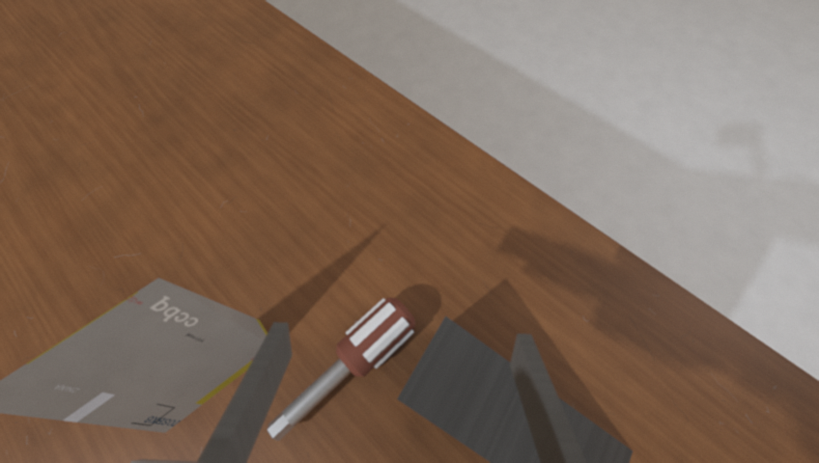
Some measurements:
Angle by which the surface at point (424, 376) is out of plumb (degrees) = 68 degrees
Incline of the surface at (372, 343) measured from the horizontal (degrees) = 7 degrees
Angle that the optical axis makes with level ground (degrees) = 66 degrees
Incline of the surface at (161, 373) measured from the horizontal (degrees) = 77 degrees
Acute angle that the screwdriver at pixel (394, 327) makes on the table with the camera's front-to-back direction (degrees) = 51 degrees
